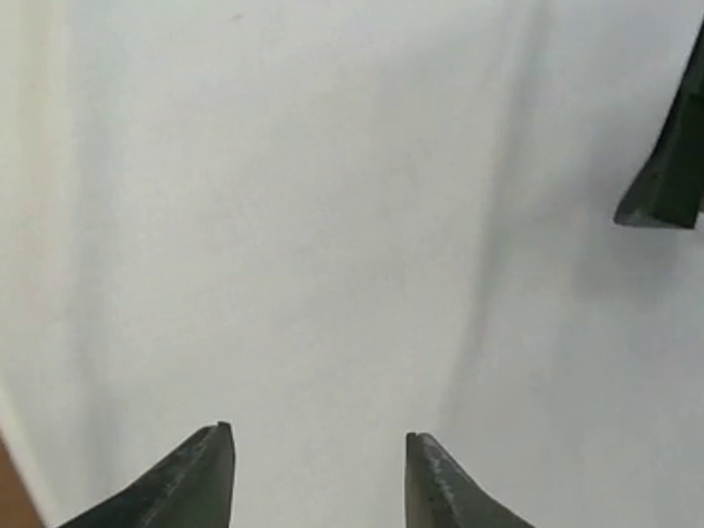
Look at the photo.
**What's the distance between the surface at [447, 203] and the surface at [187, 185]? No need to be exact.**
~13 centimeters

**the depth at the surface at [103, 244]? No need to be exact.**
Roughly 34 centimeters.

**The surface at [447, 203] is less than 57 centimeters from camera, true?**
yes

